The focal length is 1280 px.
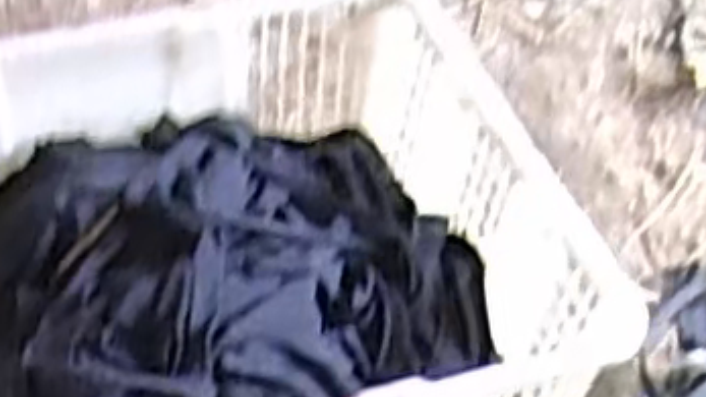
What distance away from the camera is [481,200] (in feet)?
2.739

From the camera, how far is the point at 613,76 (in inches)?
41.76

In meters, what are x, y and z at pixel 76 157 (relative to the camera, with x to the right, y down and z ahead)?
(-0.182, -0.027, 0.836)

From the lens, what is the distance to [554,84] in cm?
105.6

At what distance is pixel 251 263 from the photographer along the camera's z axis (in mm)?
739

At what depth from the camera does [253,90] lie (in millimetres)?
899

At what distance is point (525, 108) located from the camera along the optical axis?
1.032 metres

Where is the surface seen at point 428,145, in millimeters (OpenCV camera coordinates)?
(51, -36, 888)

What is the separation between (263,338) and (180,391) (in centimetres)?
5.7

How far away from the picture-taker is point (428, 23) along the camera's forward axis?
2.823 feet

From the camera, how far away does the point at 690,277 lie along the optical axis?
3.032ft

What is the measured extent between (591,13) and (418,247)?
369mm

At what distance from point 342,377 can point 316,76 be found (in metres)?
0.268

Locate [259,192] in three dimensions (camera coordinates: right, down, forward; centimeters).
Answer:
(-6.0, -0.4, 82.2)

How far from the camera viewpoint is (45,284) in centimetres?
77.9

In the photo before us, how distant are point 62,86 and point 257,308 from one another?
0.791ft
